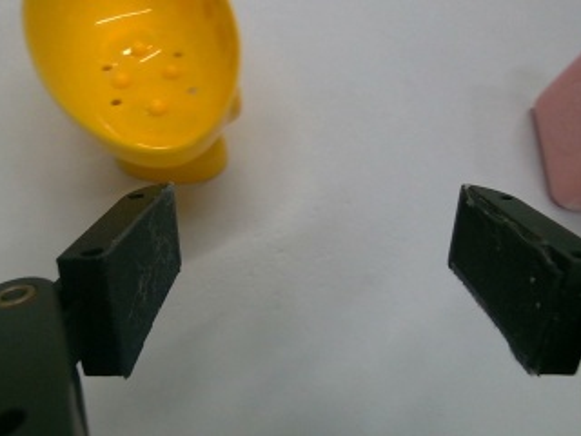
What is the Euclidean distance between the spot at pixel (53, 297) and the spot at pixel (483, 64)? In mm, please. 272
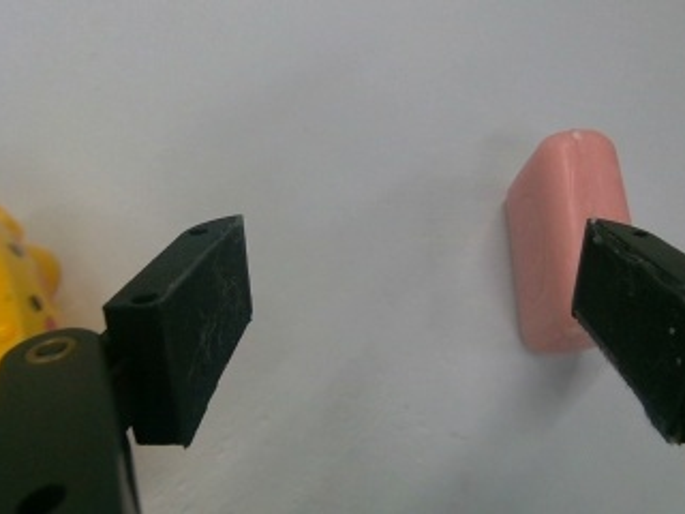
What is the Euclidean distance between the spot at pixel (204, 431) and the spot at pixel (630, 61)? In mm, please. 272
